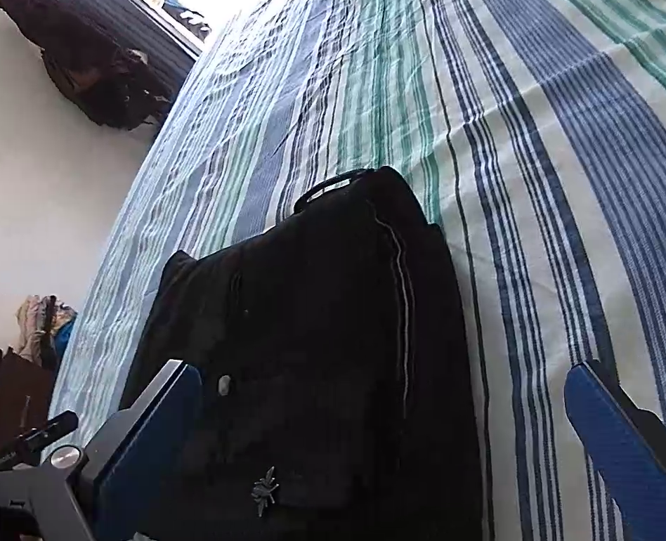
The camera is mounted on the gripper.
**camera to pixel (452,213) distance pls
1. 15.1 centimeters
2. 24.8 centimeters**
2

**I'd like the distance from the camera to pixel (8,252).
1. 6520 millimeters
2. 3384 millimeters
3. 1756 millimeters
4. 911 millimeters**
3

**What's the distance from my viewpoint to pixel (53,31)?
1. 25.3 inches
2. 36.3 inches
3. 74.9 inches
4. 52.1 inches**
3

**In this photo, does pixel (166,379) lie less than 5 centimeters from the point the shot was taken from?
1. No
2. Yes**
1

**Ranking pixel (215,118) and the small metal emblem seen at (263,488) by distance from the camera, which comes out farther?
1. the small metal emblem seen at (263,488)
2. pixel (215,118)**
2

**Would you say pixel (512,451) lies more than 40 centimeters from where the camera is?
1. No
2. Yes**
1

